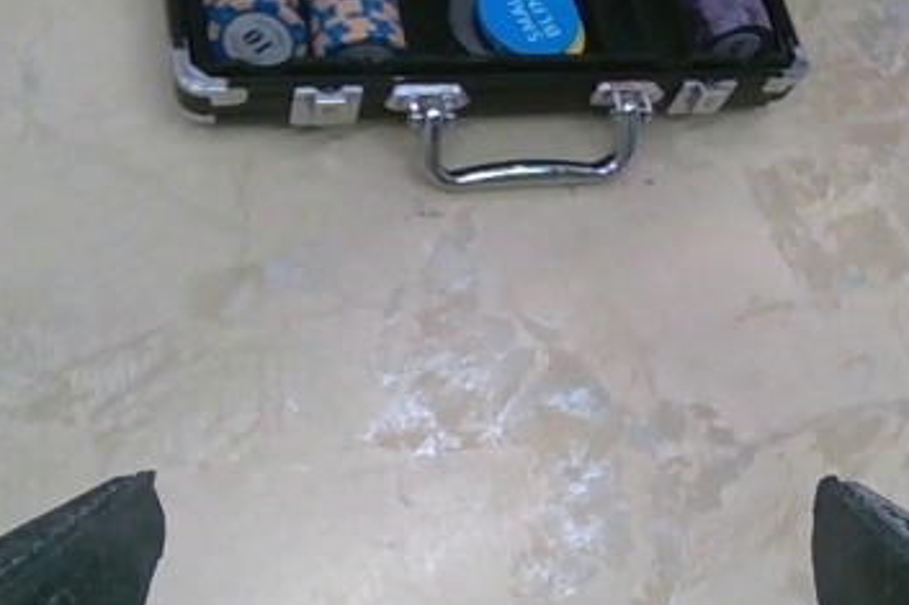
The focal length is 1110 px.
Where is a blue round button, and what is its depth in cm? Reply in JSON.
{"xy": [524, 6], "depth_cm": 51.9}
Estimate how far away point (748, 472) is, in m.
0.49
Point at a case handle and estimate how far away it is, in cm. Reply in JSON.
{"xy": [621, 96], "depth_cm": 50.4}
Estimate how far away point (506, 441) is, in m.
0.46
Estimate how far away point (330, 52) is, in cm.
46.2
